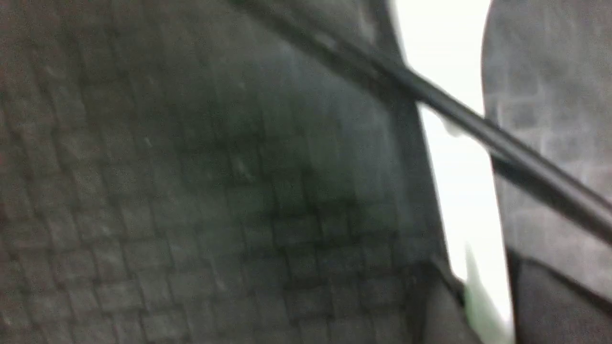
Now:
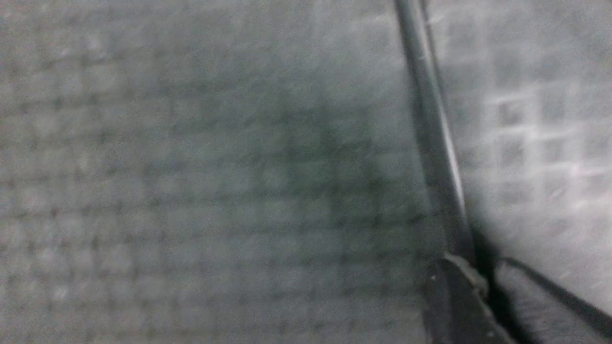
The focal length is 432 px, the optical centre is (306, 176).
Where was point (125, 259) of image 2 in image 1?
out of view
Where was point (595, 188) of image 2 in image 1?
out of view
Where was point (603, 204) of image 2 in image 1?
out of view
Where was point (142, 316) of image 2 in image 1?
out of view
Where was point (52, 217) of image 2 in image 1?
out of view
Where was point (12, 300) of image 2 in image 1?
out of view
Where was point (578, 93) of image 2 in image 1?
out of view
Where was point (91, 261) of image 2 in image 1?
out of view
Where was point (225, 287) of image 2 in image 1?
out of view
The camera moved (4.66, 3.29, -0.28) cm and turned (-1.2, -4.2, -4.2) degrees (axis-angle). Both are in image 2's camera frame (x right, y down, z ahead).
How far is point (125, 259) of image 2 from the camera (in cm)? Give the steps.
Same point in image 1: out of view, so can't triangulate
Depth: about 13.8 cm
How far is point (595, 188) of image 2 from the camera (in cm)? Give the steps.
Same point in image 1: out of view, so can't triangulate
Depth: about 12.2 cm
